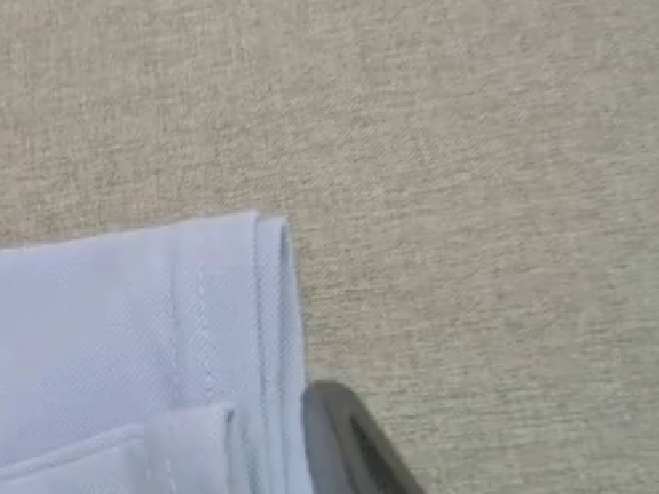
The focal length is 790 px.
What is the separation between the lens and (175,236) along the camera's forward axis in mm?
174

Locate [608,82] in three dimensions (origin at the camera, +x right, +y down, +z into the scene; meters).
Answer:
(0.060, -0.035, 0.201)

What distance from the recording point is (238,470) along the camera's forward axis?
145mm

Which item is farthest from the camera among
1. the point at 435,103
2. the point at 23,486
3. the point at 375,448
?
the point at 435,103

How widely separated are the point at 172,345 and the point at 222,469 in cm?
3.1

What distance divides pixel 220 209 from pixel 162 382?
46 mm

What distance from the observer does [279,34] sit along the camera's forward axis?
209 millimetres

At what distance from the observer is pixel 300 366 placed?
0.536 ft

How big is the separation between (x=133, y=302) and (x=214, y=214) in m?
0.030

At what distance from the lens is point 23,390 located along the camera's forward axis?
0.524 ft

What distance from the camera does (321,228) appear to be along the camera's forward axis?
18.4 centimetres

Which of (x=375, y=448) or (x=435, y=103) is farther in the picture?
(x=435, y=103)

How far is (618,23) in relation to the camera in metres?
0.209

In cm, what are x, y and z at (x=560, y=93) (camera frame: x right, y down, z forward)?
(5.0, -3.3, 20.0)

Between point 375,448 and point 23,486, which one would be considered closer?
point 375,448

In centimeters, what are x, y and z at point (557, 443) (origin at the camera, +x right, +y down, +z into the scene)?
(4.3, 3.8, 16.5)

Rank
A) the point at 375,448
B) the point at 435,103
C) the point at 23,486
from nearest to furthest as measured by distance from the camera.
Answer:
the point at 375,448
the point at 23,486
the point at 435,103

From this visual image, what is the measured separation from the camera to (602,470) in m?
0.163

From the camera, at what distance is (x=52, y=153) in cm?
19.4

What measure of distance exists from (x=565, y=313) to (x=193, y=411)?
7.8 centimetres

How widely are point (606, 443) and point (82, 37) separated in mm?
157
